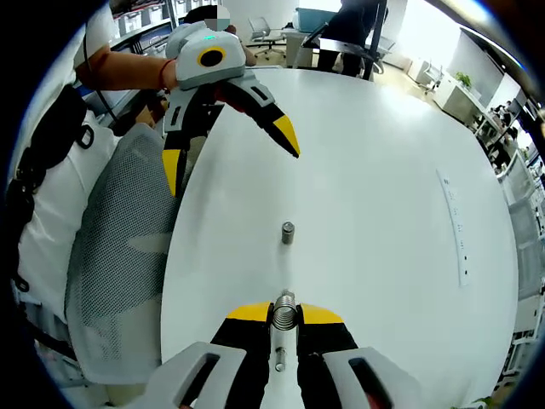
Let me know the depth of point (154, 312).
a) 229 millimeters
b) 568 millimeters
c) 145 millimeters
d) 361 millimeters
a

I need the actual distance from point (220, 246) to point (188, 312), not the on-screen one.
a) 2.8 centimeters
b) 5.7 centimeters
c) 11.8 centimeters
c

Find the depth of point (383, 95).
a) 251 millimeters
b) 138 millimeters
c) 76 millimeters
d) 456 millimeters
d

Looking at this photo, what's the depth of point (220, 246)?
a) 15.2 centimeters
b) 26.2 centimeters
b

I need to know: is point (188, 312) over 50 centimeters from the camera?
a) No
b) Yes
a

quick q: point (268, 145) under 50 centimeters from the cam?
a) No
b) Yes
b

